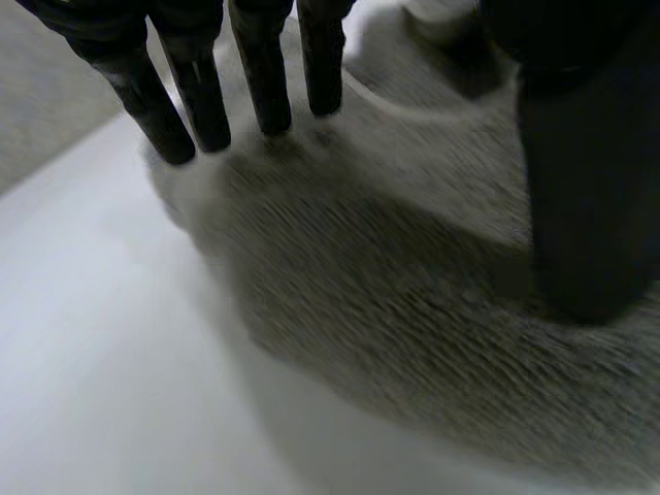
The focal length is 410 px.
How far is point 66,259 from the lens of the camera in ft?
1.037

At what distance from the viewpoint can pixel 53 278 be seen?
0.304m

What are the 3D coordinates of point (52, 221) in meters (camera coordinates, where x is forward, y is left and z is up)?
(0.384, 0.267, 0.029)

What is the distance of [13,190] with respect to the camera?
499 millimetres

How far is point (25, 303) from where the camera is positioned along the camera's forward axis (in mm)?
294

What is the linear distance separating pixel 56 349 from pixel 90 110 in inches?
15.99

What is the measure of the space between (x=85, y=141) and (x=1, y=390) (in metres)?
0.388

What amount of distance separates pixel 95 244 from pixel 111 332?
0.109 metres

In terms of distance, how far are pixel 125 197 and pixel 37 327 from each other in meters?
0.132

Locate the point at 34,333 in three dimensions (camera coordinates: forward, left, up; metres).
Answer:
(0.263, 0.194, -0.054)

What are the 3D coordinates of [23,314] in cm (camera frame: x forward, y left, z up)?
(28.4, 21.8, -4.5)

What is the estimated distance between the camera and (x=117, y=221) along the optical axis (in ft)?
1.076

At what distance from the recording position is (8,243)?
0.388 meters

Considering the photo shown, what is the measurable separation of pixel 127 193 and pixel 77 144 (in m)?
0.242

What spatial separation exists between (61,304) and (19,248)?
147 millimetres

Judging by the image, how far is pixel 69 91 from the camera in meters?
0.509

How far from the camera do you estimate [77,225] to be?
13.88 inches

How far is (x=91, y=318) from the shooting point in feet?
0.829
